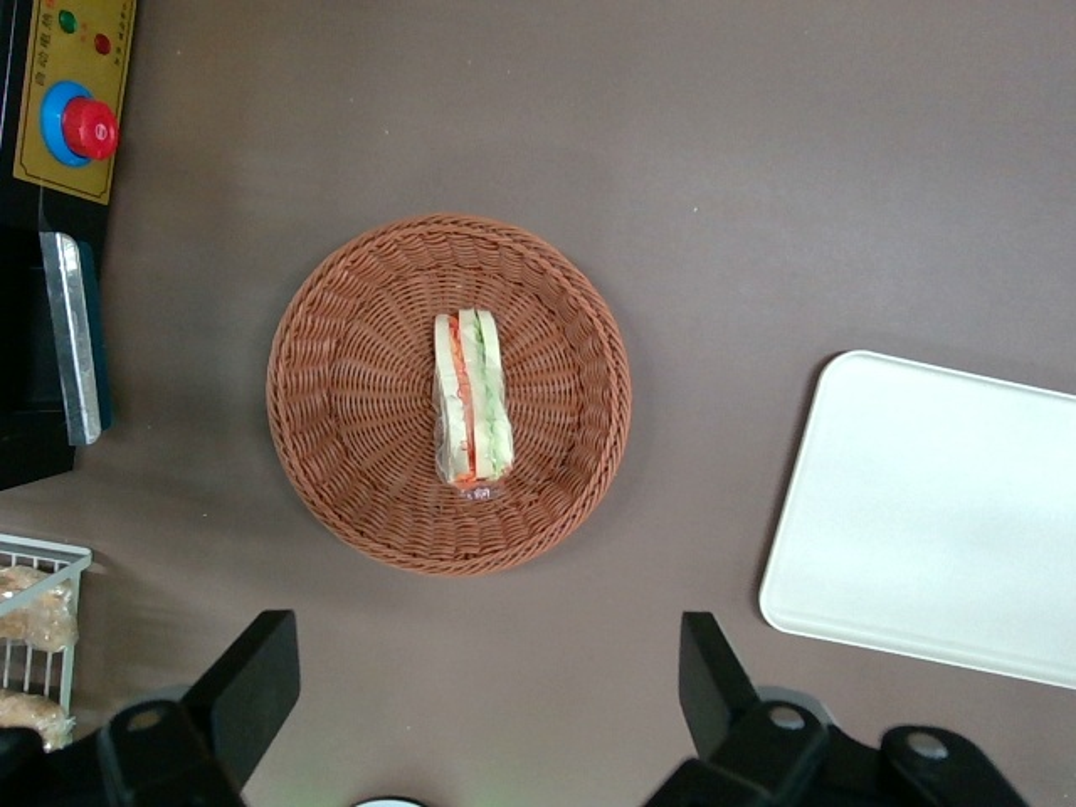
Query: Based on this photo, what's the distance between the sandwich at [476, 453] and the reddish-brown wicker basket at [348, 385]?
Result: 16.6 cm
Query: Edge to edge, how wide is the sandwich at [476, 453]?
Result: 5.0 cm
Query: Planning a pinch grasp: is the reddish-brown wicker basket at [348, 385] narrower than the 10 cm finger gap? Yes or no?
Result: No
